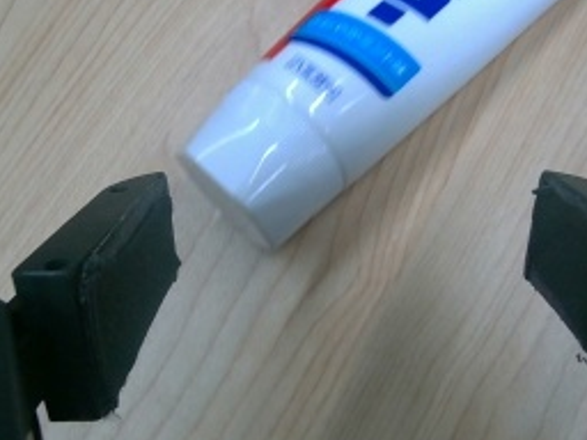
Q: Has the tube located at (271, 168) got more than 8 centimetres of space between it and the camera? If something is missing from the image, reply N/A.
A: yes
